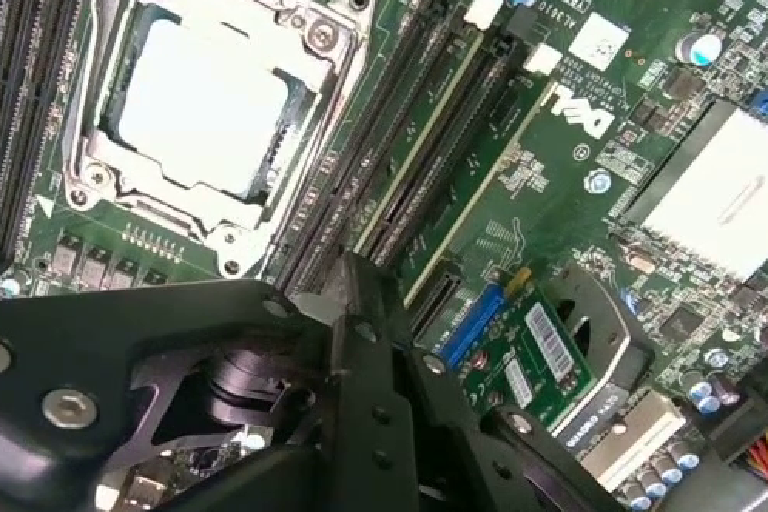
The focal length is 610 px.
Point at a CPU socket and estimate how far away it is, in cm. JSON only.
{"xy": [218, 77], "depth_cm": 17.8}
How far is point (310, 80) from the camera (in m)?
0.178
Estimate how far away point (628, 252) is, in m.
0.207
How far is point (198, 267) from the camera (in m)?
0.218
